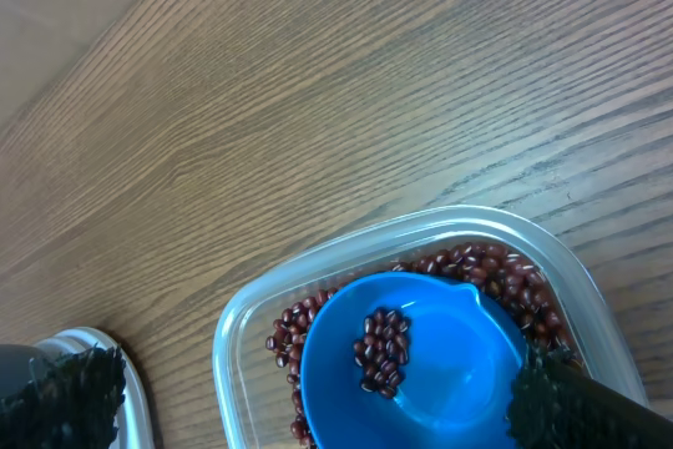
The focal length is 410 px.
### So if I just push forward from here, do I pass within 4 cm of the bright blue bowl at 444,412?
Nope.

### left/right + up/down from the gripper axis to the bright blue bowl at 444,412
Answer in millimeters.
The in-plane displacement from the gripper axis to the bright blue bowl at 444,412 amounts to 53 mm right and 77 mm down.

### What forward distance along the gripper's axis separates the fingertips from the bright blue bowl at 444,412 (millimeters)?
Counting only the direction the gripper points, the bright blue bowl at 444,412 is ahead of the jaw tips by 54 mm.

